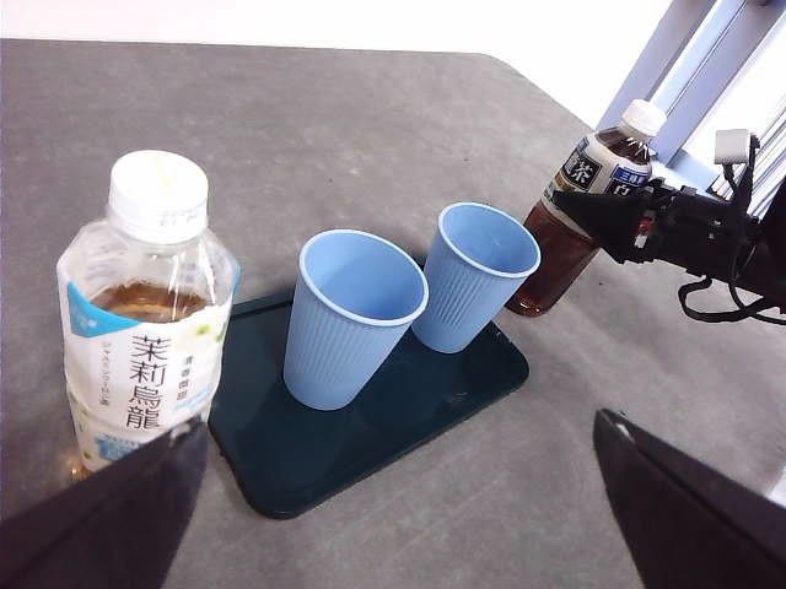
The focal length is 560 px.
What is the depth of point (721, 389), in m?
0.584
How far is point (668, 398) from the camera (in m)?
0.545
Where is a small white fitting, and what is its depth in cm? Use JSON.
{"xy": [733, 147], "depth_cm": 41.2}
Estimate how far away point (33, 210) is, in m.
0.439
